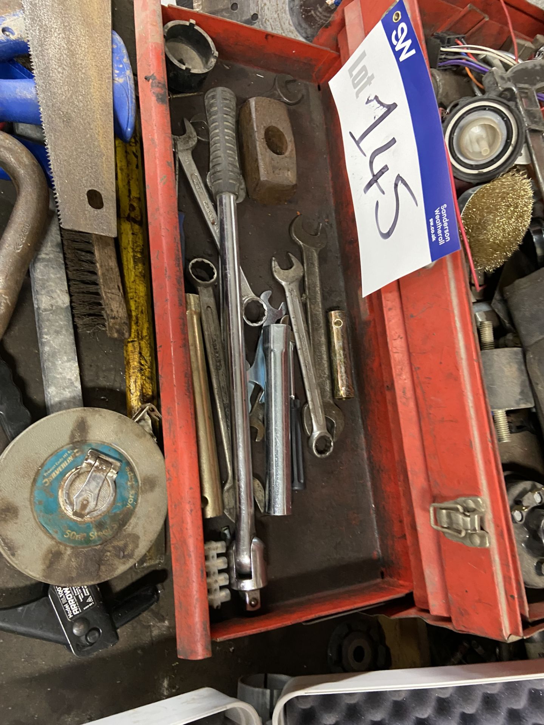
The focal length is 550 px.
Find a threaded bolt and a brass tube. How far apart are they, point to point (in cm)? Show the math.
Threaded bolt: pixel (498, 414), depth ≈ 48.2 cm
Brass tube: pixel (202, 414), depth ≈ 50.5 cm
Difference in the image plane ≈ 26.0 cm
Depth difference = 50.5 - 48.2 = 2.3 cm
Straight-line distance = √(difference in the image plane² + depth difference²) = √(26.0² + 2.3²) = 26.1 cm
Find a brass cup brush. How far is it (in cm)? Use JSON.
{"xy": [498, 219], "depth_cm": 48.7}
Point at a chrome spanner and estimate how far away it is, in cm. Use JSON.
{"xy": [217, 372], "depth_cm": 52.7}
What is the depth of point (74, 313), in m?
0.549
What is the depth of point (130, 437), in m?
0.529
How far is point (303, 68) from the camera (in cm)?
60.1
